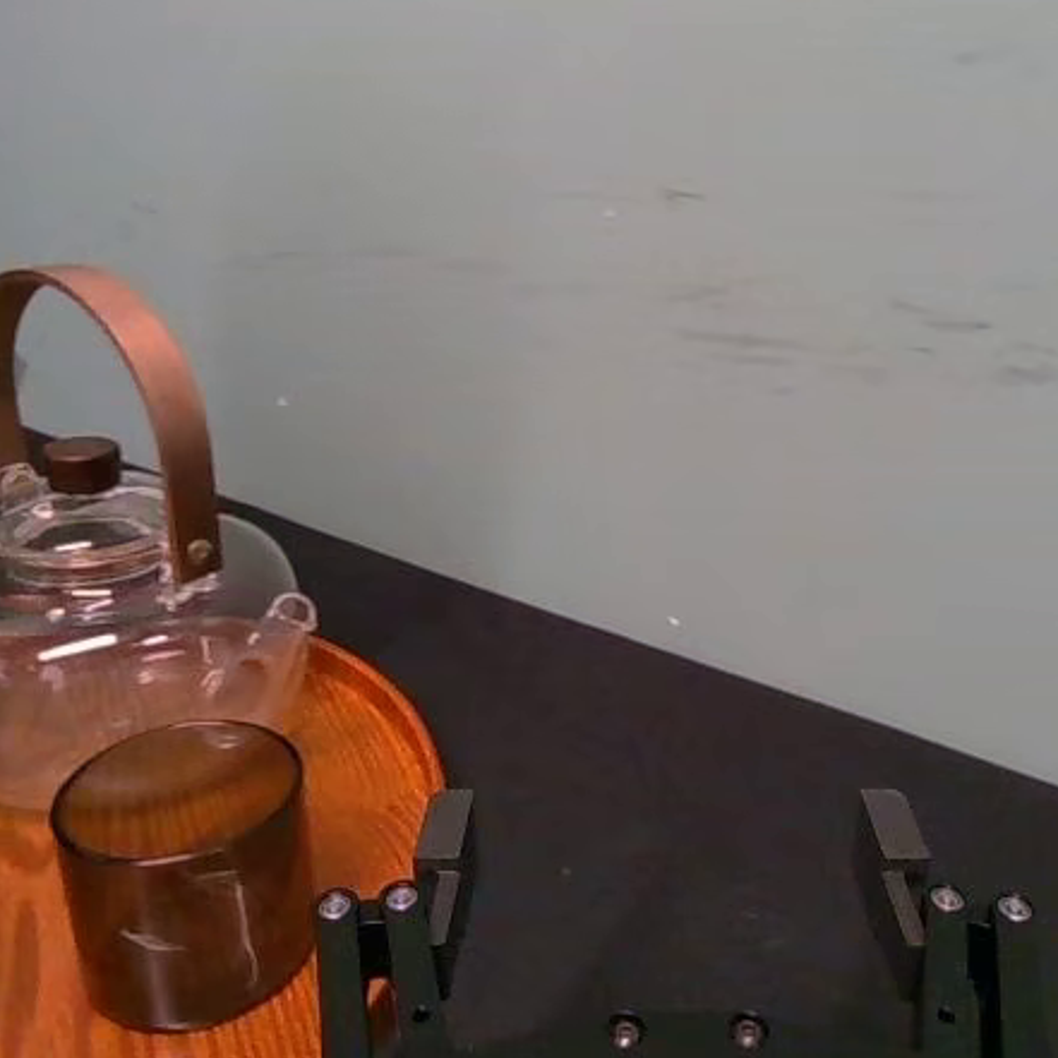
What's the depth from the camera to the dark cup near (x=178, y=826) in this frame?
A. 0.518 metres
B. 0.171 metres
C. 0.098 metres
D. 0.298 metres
D.
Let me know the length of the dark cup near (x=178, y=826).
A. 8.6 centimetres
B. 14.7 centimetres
A.
